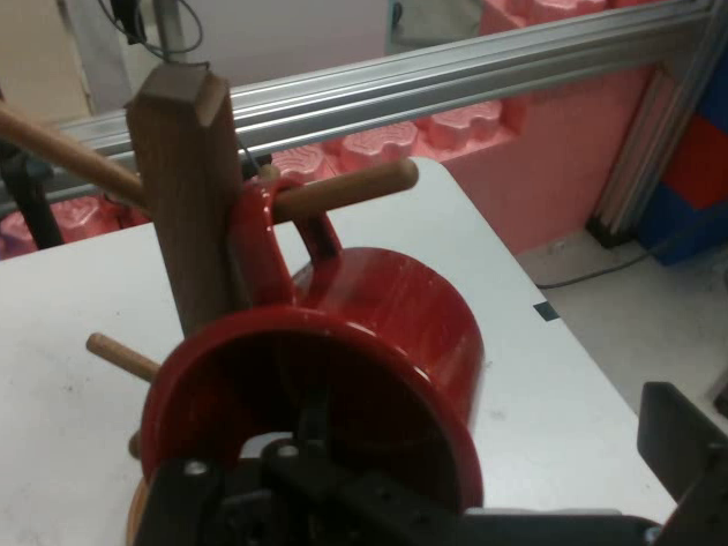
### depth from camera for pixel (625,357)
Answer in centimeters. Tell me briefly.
From where the picture was taken, pixel (625,357) is about 124.0 centimeters away.

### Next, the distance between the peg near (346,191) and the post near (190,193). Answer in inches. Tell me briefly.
Between the peg near (346,191) and the post near (190,193), the distance is 1.7 inches.

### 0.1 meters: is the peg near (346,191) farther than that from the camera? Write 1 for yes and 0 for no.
1

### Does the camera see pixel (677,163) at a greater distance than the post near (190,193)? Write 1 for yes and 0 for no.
1

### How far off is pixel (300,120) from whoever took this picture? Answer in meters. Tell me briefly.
The estimated depth of pixel (300,120) from the camera is 0.821 meters.

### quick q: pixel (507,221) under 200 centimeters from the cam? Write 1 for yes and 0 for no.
1

